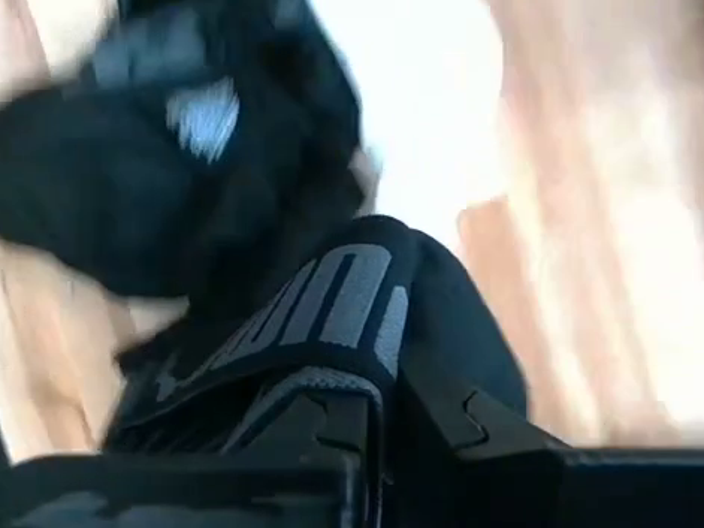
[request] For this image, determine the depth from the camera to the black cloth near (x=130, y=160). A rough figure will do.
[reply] It's roughly 23 centimeters from the lens.
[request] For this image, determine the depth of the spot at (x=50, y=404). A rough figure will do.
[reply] It's roughly 28 centimeters from the lens.
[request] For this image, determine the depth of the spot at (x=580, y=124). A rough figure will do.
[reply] It's roughly 29 centimeters from the lens.
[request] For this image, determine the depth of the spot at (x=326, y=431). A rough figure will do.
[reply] It's roughly 6 centimeters from the lens.
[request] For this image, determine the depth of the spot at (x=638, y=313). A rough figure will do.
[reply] It's roughly 29 centimeters from the lens.
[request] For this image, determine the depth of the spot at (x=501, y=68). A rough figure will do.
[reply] It's roughly 28 centimeters from the lens.
